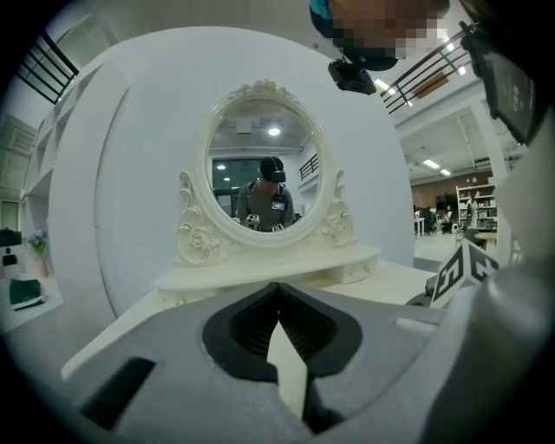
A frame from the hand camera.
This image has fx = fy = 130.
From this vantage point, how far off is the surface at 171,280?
Around 28 cm.
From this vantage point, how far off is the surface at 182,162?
Around 38 cm.
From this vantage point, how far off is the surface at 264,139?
Around 50 cm.
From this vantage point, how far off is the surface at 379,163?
Around 62 cm.
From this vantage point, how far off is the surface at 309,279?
Around 44 cm.
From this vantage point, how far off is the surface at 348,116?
Around 57 cm.
